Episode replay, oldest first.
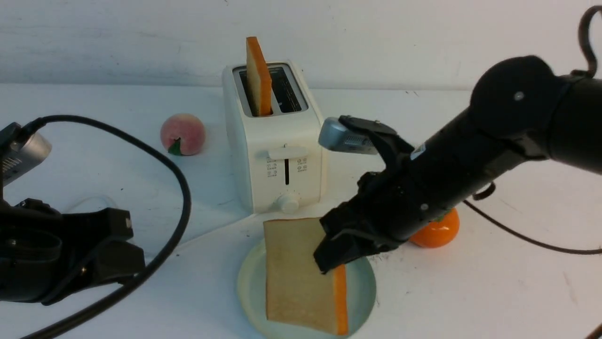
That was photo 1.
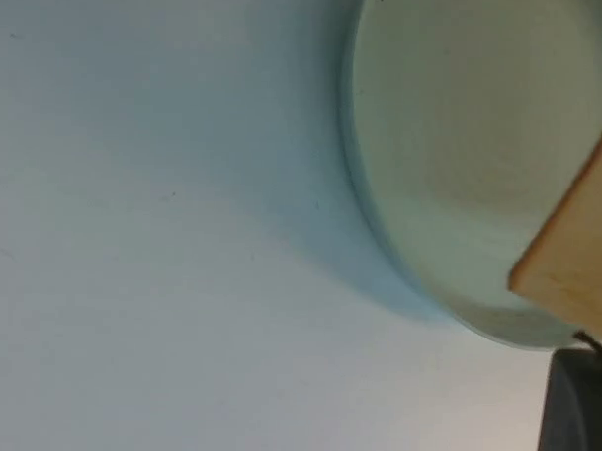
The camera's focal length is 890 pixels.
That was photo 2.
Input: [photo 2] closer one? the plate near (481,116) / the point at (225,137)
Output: the point at (225,137)
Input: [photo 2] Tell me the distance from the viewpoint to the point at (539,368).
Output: I'd say 37.0 centimeters.
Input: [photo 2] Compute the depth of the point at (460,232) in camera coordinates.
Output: Depth: 34.5 centimeters.
